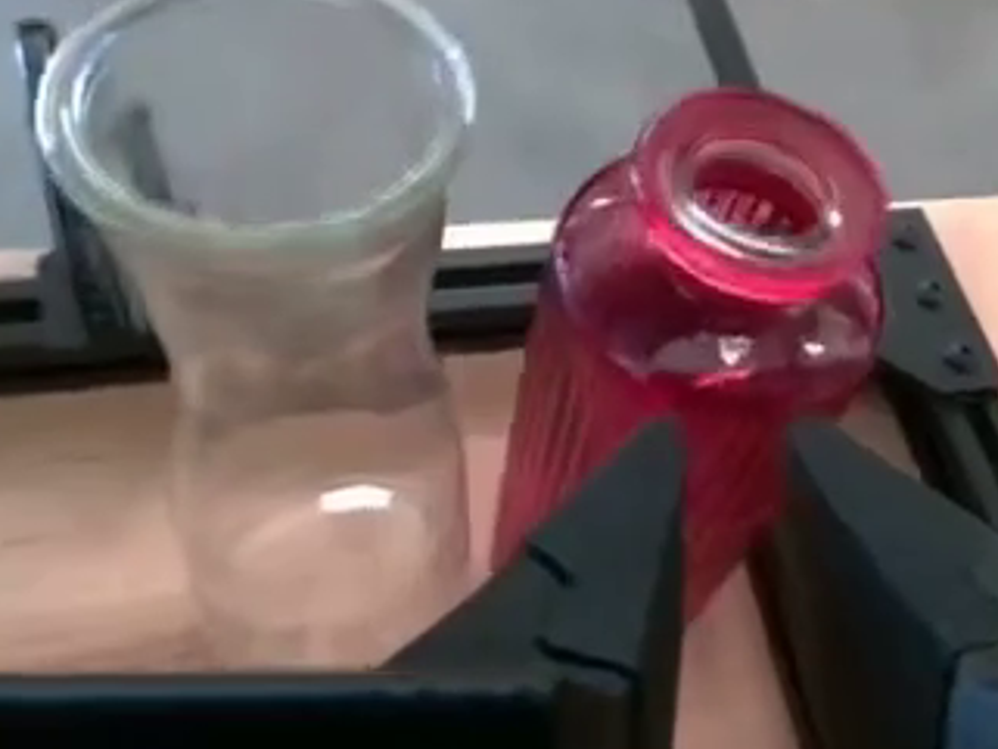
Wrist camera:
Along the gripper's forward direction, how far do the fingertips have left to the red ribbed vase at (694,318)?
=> around 0.028 meters
